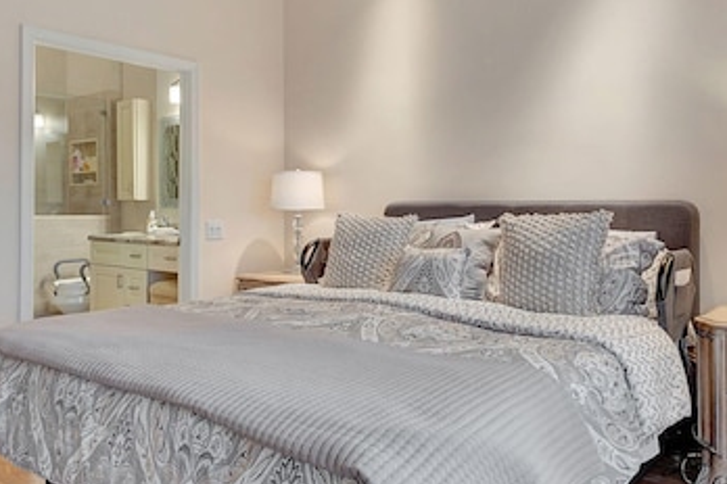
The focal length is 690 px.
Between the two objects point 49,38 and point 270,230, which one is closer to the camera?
point 49,38

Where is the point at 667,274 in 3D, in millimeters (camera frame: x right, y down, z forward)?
(1256, 137, 2718)

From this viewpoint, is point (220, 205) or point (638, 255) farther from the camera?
point (220, 205)

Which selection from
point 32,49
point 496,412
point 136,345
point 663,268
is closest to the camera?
point 496,412

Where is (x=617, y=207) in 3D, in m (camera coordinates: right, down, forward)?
(1.24, -0.17, 3.23)

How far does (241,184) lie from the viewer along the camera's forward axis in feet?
15.0

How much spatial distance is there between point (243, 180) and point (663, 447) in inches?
116

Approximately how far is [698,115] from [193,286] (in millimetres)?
3013

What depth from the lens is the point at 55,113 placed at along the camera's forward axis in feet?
22.1

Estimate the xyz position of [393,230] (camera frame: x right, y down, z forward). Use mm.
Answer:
(158, -59, 3411)

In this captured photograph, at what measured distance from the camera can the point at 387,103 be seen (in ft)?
13.8

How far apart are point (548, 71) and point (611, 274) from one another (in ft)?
4.30

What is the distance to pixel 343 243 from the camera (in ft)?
11.4

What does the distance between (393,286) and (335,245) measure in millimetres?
470

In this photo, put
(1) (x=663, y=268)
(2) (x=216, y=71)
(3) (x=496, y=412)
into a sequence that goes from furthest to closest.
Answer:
(2) (x=216, y=71) > (1) (x=663, y=268) > (3) (x=496, y=412)

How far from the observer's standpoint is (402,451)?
137cm

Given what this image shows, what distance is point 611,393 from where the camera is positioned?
6.75ft

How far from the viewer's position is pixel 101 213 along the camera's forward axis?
6667 millimetres

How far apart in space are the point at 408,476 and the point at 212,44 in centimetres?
359

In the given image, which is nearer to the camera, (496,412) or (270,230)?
(496,412)

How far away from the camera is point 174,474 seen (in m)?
1.78

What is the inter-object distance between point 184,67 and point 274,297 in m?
1.75

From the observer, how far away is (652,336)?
2446 mm
